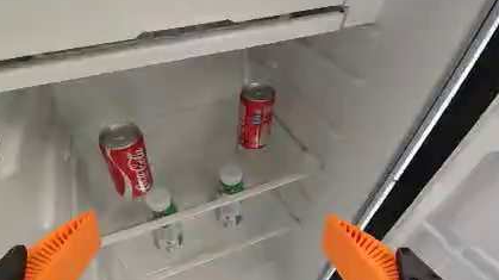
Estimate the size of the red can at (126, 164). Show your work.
Actual span ≈ 11.1 cm
Endpoints: (117, 125), (135, 197)
Apparent span = √((135 − 117)² + (197 − 125)²) = 74 px
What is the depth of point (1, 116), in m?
0.269
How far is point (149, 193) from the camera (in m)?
0.485
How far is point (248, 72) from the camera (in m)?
0.606
